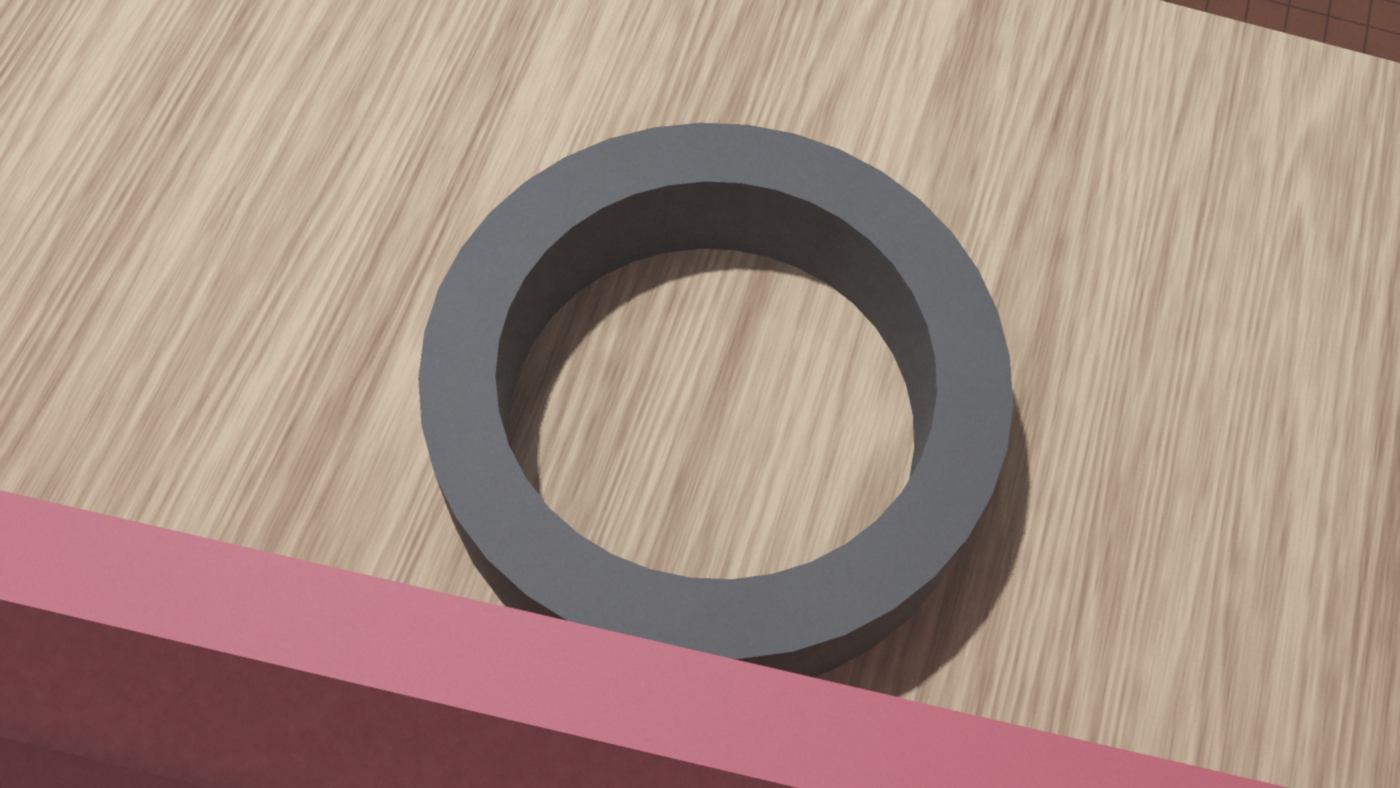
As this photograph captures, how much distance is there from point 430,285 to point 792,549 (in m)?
0.087

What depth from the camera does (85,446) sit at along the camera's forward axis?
26.1 cm

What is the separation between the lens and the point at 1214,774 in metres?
0.122

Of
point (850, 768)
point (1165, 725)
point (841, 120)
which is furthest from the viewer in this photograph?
point (841, 120)

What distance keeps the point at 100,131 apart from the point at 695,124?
0.407 ft

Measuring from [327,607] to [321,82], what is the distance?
0.643 feet

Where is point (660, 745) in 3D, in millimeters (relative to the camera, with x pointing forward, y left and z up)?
(122, 3, -30)

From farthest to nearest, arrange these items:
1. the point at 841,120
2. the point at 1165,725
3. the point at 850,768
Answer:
the point at 841,120, the point at 1165,725, the point at 850,768

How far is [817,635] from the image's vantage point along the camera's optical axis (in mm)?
225

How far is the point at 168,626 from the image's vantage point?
12.5 cm

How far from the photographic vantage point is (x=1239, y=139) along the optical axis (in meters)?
0.298

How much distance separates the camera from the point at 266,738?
0.545 feet

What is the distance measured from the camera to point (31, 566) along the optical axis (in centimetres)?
12.7

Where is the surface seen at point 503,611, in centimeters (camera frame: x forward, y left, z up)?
(12.6, 1.7, -1.9)

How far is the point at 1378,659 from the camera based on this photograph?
0.823 feet

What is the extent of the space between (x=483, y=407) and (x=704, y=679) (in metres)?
0.124

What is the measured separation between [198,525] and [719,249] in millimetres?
111

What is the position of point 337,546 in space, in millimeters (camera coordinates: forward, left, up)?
(254, 65, -27)

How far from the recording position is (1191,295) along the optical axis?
11.07 inches

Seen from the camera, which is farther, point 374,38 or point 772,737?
point 374,38

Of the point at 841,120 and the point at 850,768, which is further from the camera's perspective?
the point at 841,120

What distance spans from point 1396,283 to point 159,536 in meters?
0.246
